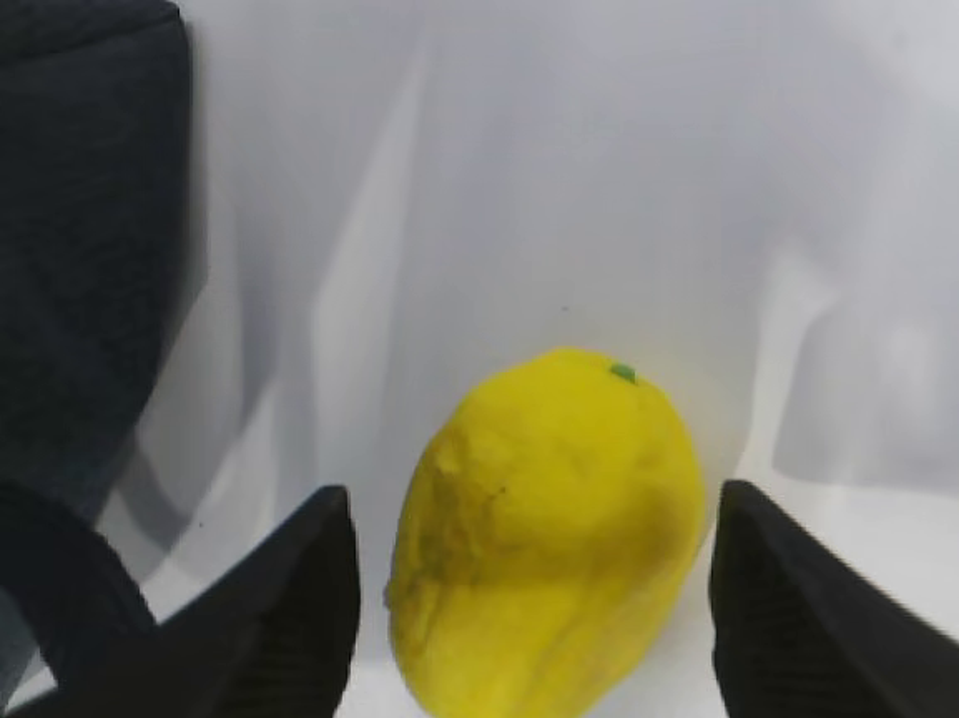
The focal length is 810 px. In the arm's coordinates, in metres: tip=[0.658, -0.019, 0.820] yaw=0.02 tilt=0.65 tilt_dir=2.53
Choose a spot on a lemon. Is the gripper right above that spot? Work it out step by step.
Lemon: pixel (545, 539)
Where the gripper would land: (533, 537)
Error right in the image ≈ 0.001 m
Error up in the image ≈ 0.000 m
Image right, in the arm's axes = (cos(yaw), sin(yaw)) = (cos(0.02), sin(0.02)) = (1.000, 0.020)
Image up, in the arm's axes = (-sin(yaw), cos(yaw)) = (-0.020, 1.000)
Move = error right × image right + error up × image up = 0.001 × (1.000, 0.020) + 0.000 × (-0.020, 1.000) = (0.001, 0.000) m
Goal = tip + move = (0.658, -0.019) + (0.001, 0.000) = (0.659, -0.019) m
Length of the move = √(0.001² + 0.000²) = 0.001 m
Lined up (within 0.02 m)? 0.001 < 0.02, so yes
